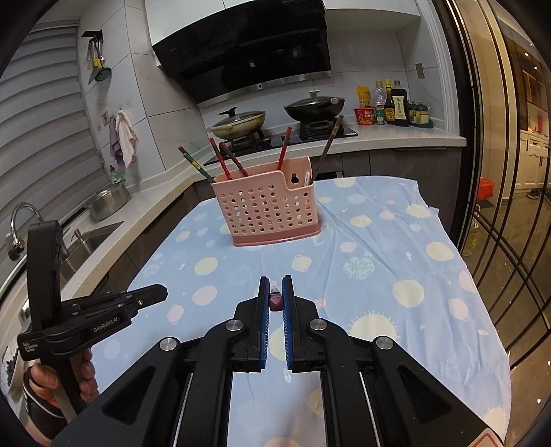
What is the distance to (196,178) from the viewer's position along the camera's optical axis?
0.923m

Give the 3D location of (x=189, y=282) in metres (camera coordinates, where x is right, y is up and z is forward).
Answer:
(-0.168, -0.098, 0.380)

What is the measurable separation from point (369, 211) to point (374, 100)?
1085 mm

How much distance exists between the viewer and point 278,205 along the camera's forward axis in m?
0.386

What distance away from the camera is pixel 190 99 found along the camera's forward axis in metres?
1.136

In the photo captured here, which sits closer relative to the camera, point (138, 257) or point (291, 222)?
point (291, 222)

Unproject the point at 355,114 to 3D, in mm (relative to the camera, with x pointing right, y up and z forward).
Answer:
(464, 685, 1054)

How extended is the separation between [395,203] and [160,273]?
0.561 meters

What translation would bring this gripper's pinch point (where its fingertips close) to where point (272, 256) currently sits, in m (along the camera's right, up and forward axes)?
(-0.009, -0.010, 0.264)

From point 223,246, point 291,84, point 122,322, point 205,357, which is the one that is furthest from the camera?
point 291,84

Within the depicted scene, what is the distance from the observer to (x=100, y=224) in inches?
29.24

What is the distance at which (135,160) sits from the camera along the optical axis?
0.894m

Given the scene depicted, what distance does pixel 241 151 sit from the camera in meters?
1.022

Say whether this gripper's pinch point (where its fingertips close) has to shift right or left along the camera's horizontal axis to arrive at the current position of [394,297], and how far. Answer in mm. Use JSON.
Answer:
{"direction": "right", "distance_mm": 163}

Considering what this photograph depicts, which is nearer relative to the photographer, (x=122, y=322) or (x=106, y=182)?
(x=122, y=322)

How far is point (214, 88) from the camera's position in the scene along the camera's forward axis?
108.1 centimetres

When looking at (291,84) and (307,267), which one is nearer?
(307,267)

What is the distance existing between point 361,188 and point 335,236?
0.712 ft

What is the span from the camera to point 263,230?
1.376 ft

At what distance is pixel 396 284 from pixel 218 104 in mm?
1449

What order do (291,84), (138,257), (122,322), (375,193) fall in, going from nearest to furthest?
(122,322) < (375,193) < (138,257) < (291,84)

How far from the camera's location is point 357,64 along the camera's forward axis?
960 mm

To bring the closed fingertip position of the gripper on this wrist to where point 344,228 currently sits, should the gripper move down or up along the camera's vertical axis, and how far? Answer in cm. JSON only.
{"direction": "up", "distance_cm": 4.3}

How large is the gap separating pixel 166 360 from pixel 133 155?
44.78 inches

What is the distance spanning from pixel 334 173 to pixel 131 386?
905 millimetres

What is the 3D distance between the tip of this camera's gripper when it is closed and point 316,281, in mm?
203

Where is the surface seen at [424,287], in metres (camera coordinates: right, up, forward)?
(0.215, -0.082, 0.249)
